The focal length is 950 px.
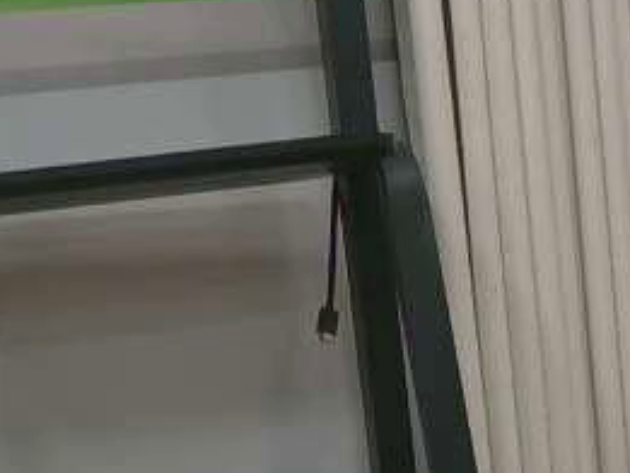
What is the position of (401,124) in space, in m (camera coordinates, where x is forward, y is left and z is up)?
(1.109, -0.099, 0.125)

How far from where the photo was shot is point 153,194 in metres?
0.91

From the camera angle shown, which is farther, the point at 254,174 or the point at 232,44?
the point at 232,44

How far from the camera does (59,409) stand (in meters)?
1.03

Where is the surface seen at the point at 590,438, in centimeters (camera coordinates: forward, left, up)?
(105.6, -31.2, -22.9)

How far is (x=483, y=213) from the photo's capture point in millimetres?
1023

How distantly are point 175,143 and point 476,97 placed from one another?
33.1cm

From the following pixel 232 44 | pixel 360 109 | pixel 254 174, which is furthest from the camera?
pixel 232 44

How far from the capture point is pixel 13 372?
101.6 centimetres

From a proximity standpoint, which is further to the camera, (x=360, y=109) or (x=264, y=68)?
(x=264, y=68)

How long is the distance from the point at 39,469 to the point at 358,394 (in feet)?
1.25

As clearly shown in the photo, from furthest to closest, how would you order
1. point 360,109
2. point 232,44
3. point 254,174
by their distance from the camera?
point 232,44, point 360,109, point 254,174

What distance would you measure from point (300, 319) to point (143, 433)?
22.5 centimetres

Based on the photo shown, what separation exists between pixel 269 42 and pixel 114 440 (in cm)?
48.5

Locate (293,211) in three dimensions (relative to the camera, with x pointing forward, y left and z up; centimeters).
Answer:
(111.1, 2.6, 2.7)

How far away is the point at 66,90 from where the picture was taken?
1.04 metres

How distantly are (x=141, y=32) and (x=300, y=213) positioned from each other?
0.27 meters

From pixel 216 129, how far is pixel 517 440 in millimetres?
482

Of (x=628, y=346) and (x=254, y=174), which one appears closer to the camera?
(x=254, y=174)

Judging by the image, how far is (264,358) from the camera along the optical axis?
43.23 inches

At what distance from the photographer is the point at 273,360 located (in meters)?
1.10

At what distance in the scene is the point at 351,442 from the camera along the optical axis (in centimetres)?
112.8

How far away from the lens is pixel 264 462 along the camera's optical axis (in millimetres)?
1097
